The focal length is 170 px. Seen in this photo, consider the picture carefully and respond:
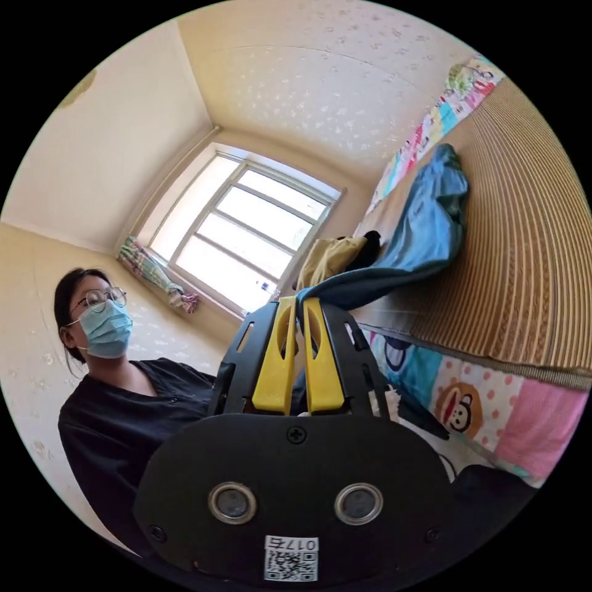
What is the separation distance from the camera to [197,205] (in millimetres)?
1787

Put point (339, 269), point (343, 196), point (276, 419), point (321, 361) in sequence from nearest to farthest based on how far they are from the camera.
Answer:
point (276, 419), point (321, 361), point (339, 269), point (343, 196)

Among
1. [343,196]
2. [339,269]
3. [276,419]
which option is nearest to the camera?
[276,419]

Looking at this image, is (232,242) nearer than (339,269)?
No

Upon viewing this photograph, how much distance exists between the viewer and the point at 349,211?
1.656m

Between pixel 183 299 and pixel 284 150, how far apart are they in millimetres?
2054

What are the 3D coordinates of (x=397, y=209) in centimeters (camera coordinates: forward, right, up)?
(58.4, 41.9, 38.7)

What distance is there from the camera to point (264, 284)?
1.764m

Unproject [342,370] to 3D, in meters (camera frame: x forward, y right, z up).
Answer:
(0.069, 0.020, -0.029)

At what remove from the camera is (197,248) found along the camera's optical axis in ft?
5.811

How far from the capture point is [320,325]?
0.093 m

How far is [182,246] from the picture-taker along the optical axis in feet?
5.720

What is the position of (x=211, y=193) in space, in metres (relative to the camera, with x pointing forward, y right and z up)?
(1.796, -1.081, 1.395)

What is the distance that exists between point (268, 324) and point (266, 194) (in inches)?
87.47

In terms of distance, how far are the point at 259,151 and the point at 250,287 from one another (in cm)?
168.9

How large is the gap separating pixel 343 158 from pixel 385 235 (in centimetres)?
150.5

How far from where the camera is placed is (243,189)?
1824 mm

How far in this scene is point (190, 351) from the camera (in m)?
1.229

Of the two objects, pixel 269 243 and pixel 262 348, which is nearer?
pixel 262 348

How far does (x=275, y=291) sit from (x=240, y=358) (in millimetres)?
1652

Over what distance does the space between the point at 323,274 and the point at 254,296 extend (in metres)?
1.271

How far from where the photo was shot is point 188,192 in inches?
70.50

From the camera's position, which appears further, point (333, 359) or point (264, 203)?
point (264, 203)
